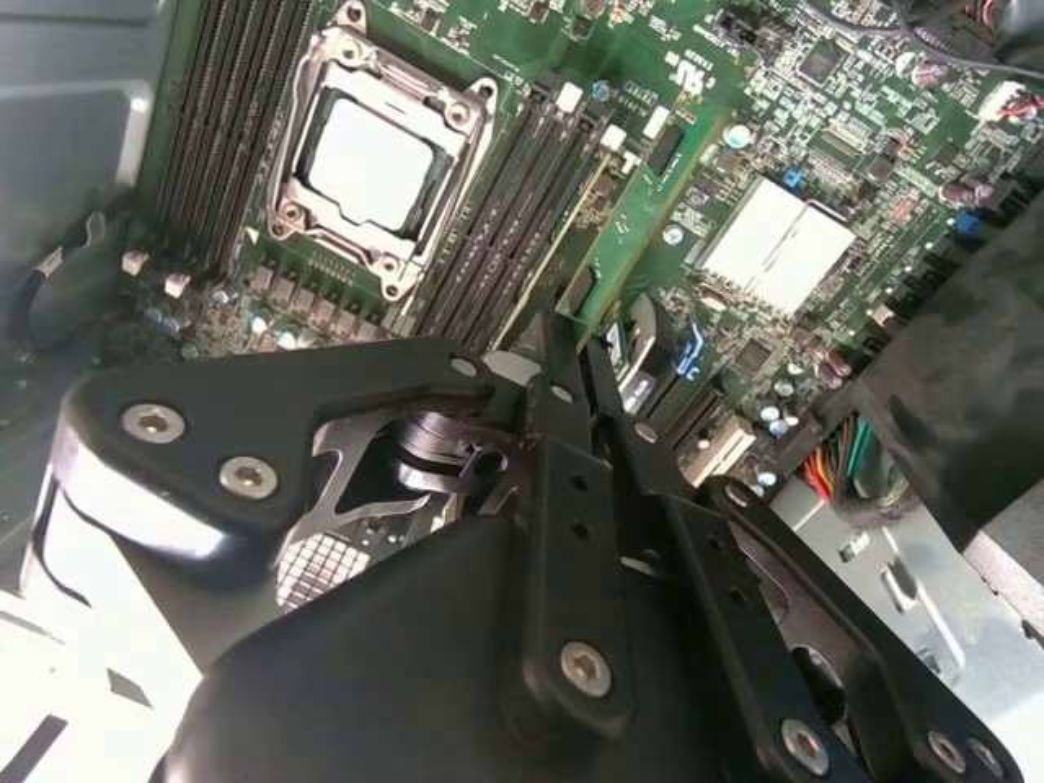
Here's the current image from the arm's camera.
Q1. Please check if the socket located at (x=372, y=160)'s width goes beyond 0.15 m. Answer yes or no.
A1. no

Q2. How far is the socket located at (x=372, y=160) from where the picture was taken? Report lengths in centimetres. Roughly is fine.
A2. approx. 26 cm

